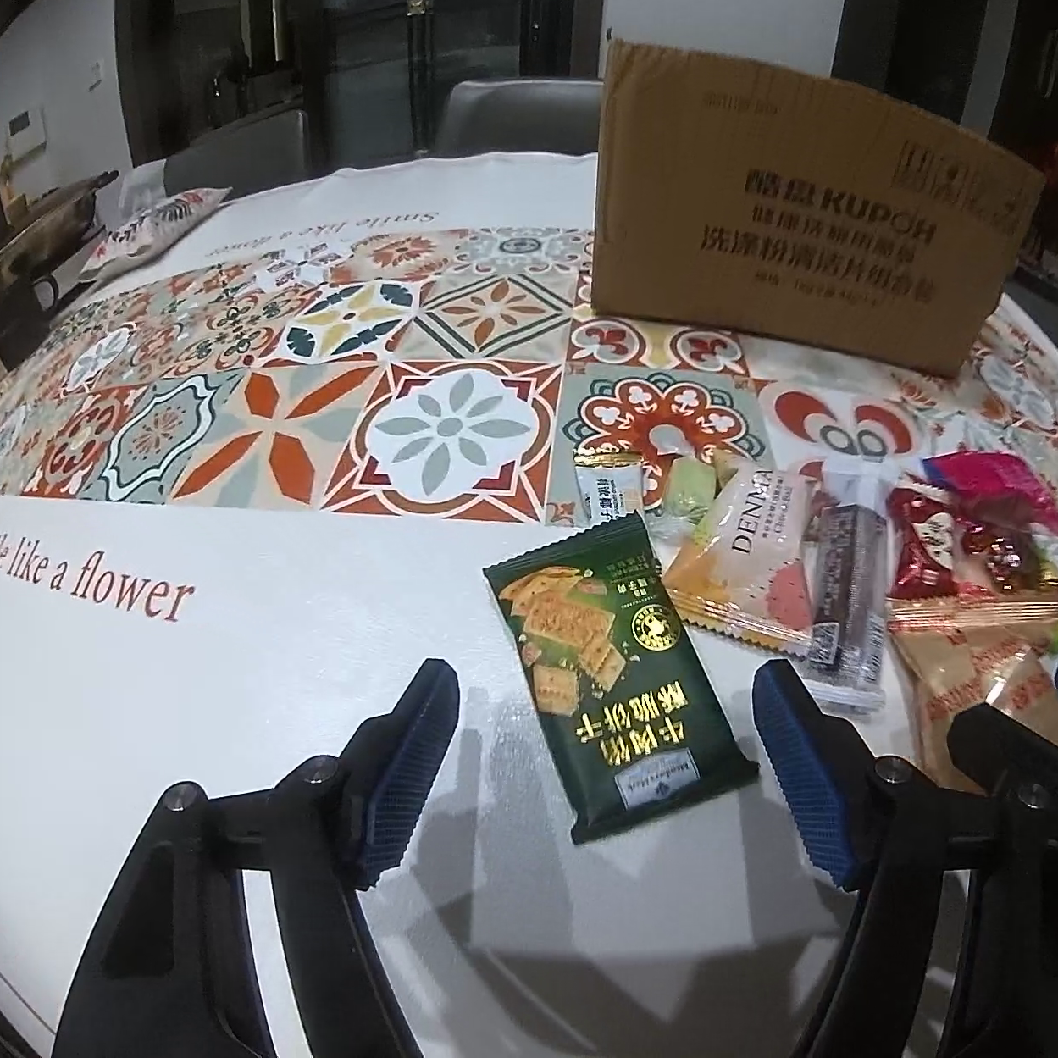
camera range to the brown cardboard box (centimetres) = 20.9
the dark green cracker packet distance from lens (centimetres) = 13.6
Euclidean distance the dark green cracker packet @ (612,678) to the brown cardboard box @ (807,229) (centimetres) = 22.3
